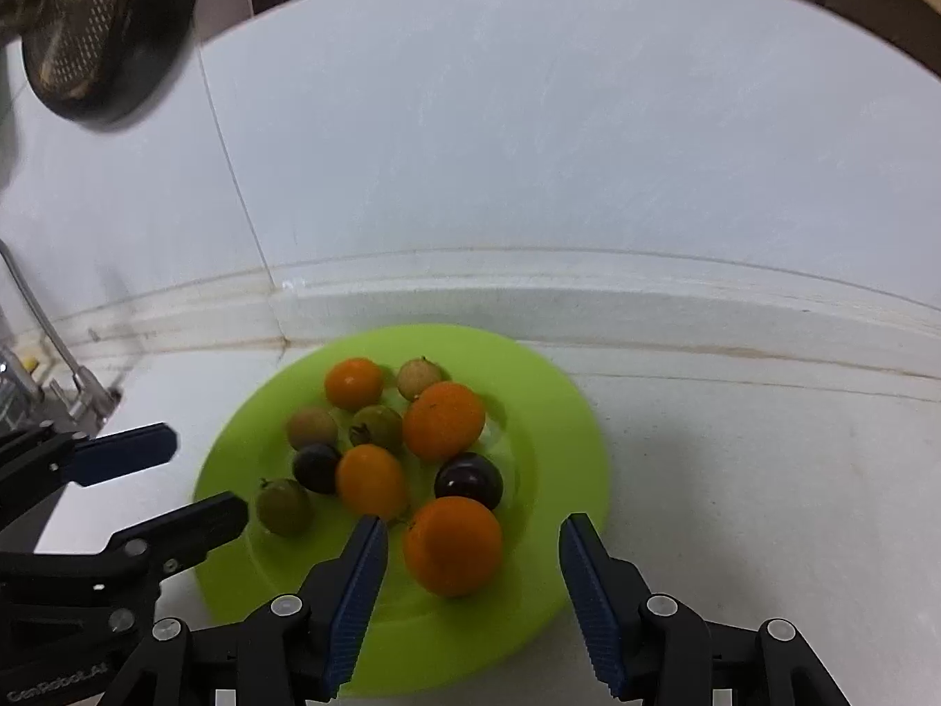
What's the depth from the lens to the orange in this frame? It's roughly 14.6 centimeters from the lens.
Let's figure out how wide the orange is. I'd estimate 3.7 centimeters.
